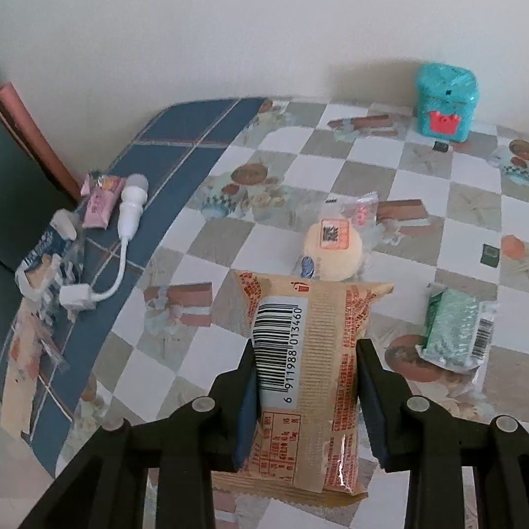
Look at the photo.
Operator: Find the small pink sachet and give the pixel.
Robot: (99, 201)
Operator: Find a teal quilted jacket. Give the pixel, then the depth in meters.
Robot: This photo doesn't show any teal quilted jacket.
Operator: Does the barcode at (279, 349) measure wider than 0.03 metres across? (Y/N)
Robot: N
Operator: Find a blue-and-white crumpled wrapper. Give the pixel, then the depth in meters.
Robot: (45, 261), 0.35 metres
